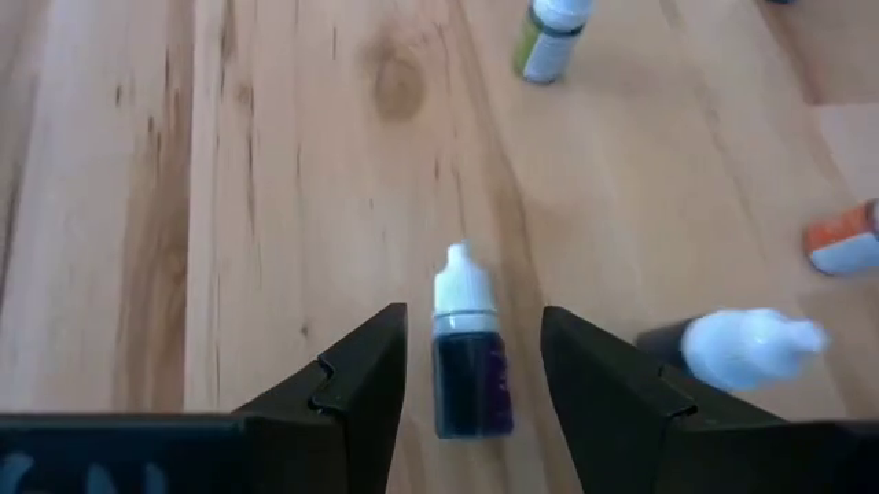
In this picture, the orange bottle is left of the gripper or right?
Right
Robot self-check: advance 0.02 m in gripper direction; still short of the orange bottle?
Yes
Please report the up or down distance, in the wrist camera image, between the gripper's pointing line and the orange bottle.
0.013 m up
